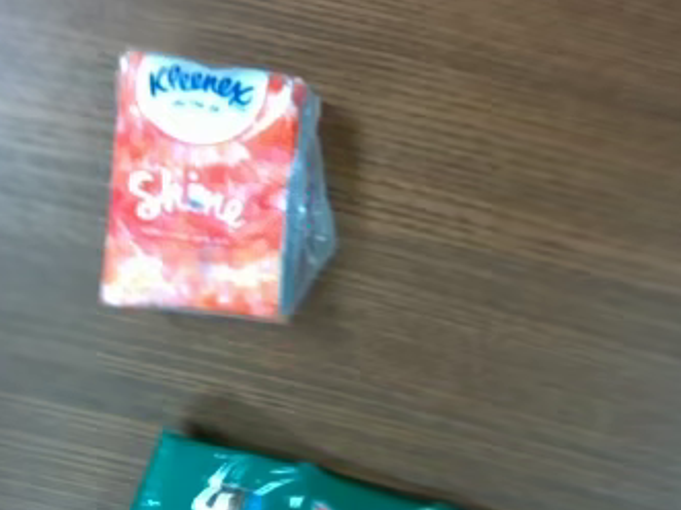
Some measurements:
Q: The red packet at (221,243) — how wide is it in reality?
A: 6.1 centimeters
